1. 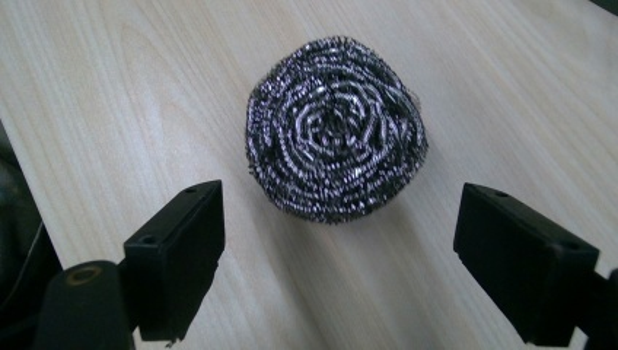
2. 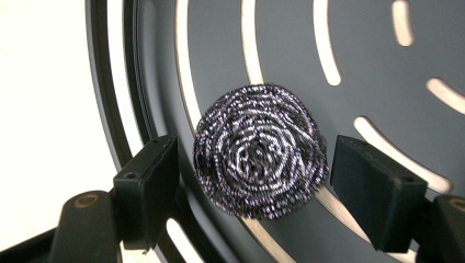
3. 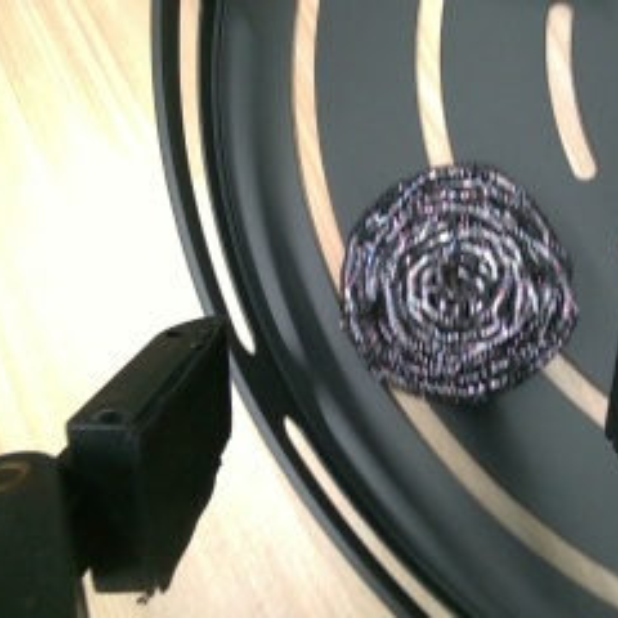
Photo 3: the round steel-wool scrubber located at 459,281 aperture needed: 54 millimetres
